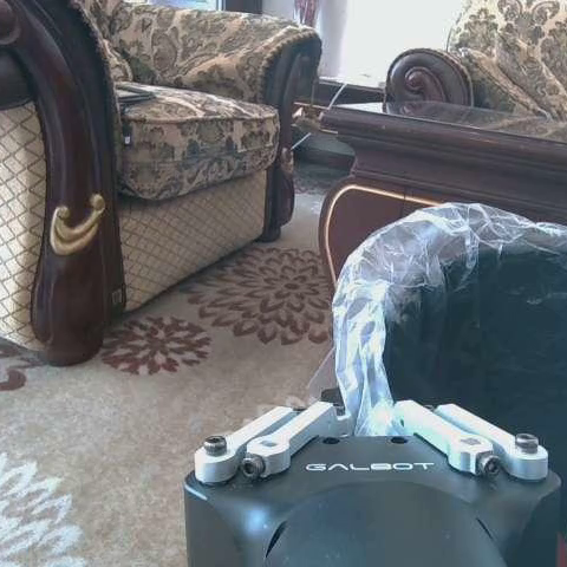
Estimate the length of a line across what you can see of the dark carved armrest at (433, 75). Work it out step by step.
True span ≈ 29.6 cm
Edge pixels: (389, 73), (469, 78)
Apparent span = √((469 - 389)² + (78 - 73)²) = 80 px
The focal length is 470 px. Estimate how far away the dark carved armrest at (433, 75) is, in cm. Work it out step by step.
Distance = focal length × true span / apparent span = 470 × 29.6 / 80 = 173.9 cm
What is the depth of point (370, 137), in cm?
62.7
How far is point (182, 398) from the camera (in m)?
0.842
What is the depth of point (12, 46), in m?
0.620
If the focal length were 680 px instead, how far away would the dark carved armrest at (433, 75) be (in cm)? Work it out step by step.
Distance = focal length × true span / apparent span = 680 × 29.6 / 80 = 251.6 cm
